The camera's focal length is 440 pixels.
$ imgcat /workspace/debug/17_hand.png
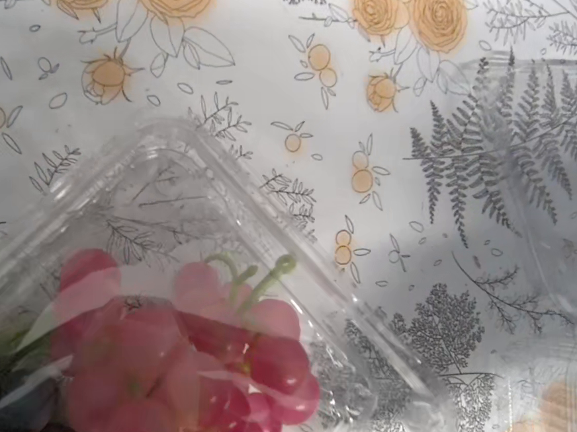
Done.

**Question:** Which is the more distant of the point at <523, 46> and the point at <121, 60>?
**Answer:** the point at <523, 46>

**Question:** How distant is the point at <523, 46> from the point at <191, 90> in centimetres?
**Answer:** around 20.6 centimetres

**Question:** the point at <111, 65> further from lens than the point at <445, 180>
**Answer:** no

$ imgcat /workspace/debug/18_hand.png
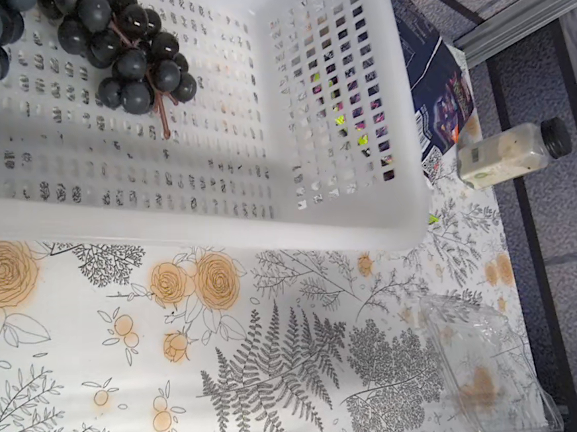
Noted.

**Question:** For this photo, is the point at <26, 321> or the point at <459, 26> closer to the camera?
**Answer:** the point at <26, 321>

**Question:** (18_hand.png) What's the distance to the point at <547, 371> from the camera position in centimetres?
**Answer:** around 68.8 centimetres

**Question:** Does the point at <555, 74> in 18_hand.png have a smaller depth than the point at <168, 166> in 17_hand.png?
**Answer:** no

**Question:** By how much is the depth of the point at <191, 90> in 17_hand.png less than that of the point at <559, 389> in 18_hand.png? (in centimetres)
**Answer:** 47.9 centimetres

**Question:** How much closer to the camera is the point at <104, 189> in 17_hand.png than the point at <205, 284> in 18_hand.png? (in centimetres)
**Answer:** 13.3 centimetres

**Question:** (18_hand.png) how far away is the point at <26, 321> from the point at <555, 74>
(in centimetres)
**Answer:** around 74.5 centimetres

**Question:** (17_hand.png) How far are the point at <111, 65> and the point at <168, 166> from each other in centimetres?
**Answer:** around 4.6 centimetres

